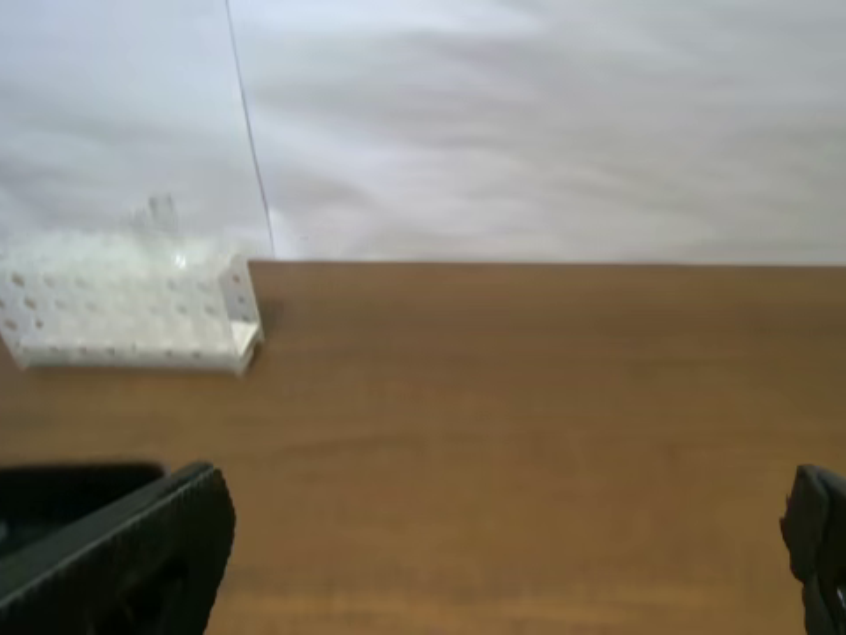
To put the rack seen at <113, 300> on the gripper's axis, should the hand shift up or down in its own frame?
down
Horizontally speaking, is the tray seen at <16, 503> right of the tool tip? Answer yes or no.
no
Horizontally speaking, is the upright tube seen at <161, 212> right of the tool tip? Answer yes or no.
no
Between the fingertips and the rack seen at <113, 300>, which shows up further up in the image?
the rack seen at <113, 300>
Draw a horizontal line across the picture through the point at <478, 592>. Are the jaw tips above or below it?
above
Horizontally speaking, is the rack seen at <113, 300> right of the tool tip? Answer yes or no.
no
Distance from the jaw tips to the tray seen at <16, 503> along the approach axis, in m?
0.156 m
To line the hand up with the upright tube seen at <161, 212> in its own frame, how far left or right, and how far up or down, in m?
0.265 m to the left / 0.057 m down
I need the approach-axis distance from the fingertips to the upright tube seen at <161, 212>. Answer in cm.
33.9 cm
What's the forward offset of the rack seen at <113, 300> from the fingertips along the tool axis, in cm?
30.1 cm
